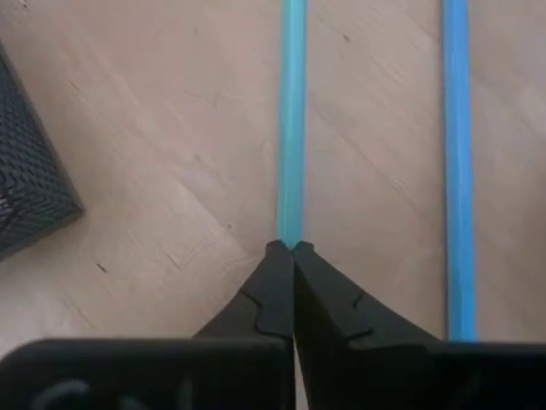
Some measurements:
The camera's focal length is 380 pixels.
> From where this photo was taken, how far away is the spot at pixel [349, 220]? Reply in plain English.
The depth is 10.0 centimeters.
> Would the spot at pixel [297, 294] be more than 4 centimeters from the camera in this shot? (yes/no)
yes
> Please tell me whether the spot at pixel [266, 225] or the spot at pixel [321, 376] is farther from the camera. Reply in plain English.
Farther: the spot at pixel [266, 225]
> What's the camera's distance to the spot at pixel [132, 131]? Reply in plain English.
Somewhere near 10.0 centimeters.
> Estimate the distance that separates the spot at pixel [309, 124] and the spot at pixel [297, 294]. Reply in plain English.
~4.5 centimeters
